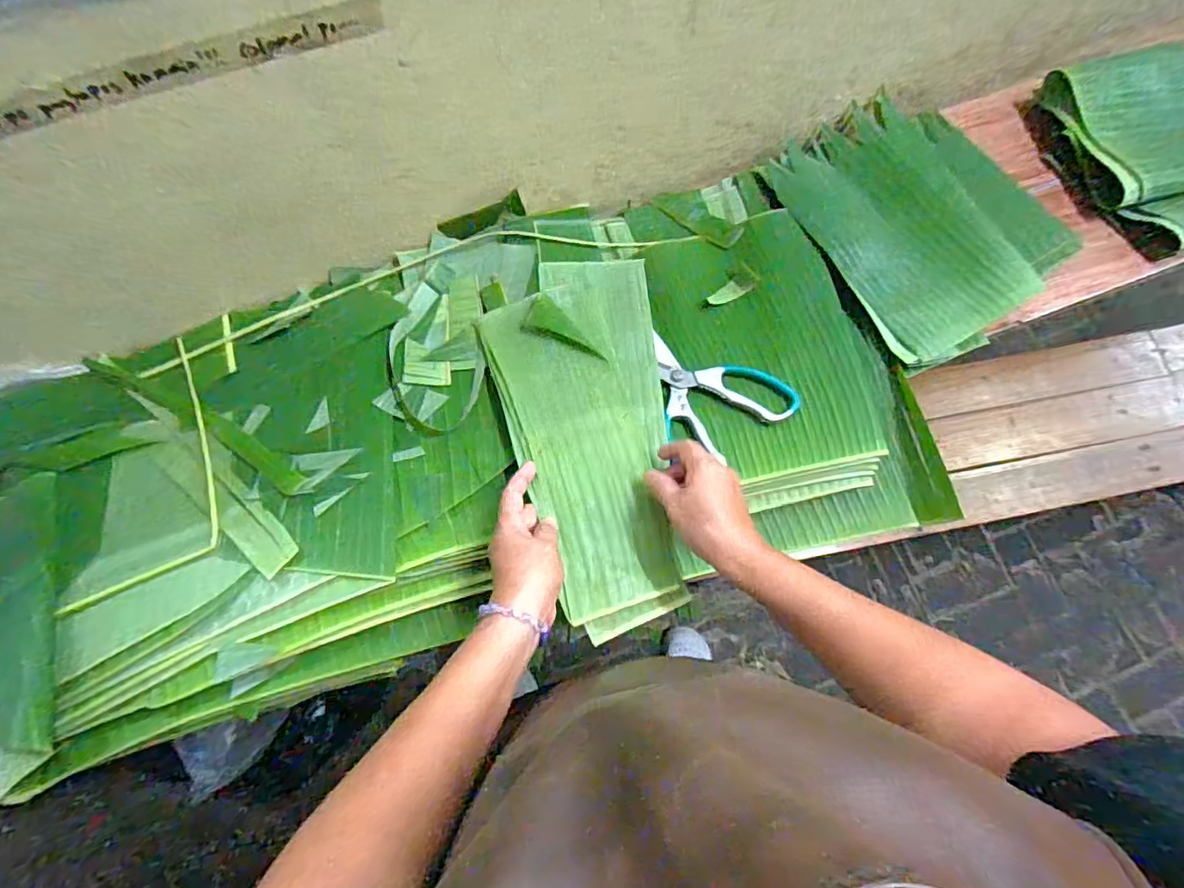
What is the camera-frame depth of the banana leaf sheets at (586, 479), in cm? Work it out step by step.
Edge pixels: (557, 261), (610, 640)
True size across the view ≈ 39.1 cm
Apparent size = √((610 - 557)² + (640 - 261)²) = 383 px
Focal length ≈ 550 px
Distance from the camera = focal length · true size / apparent size = 550 · 39.1 / 383 = 56.1 cm
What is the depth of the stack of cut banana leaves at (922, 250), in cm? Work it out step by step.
Edge pixels: (825, 129), (982, 342)
True size across the view ≈ 31.0 cm
Apparent size = √((982 - 825)² + (342 - 129)²) = 265 px
Distance from the camera = focal length · true size / apparent size = 550 · 31.0 / 265 = 64.3 cm
